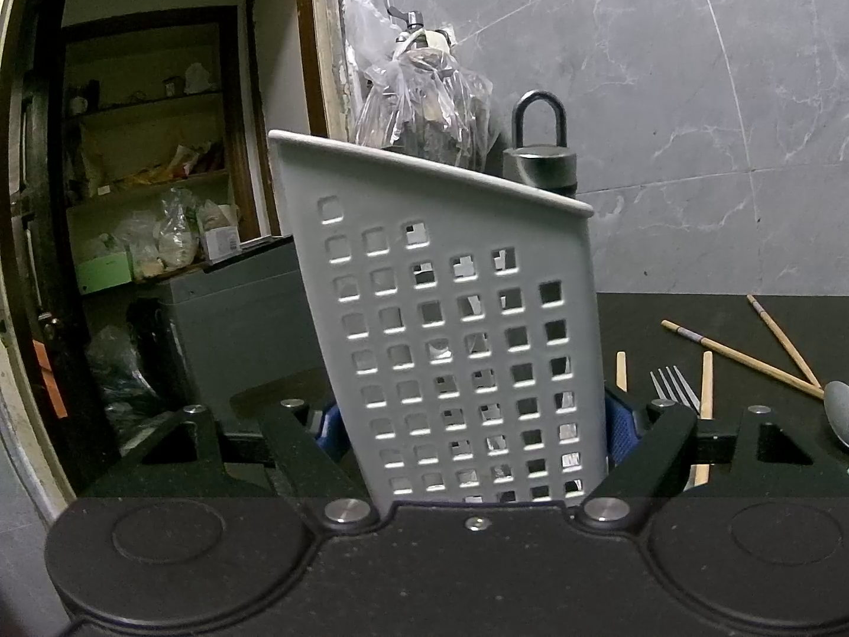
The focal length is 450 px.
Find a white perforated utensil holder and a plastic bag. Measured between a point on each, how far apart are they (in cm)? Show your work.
White perforated utensil holder: pixel (451, 285), depth ≈ 10.4 cm
Plastic bag: pixel (425, 106), depth ≈ 54.0 cm
Gap in the image plane ≈ 23.0 cm
Depth gap = 54.0 − 10.4 = 43.6 cm
Total distance = √(gap in the image plane² + depth gap²) = √(23.0² + 43.6²) = 49.3 cm
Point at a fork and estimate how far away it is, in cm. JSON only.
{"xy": [671, 387], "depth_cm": 27.8}
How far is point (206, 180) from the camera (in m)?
1.625
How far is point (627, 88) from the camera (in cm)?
50.2
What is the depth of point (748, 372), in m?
0.271
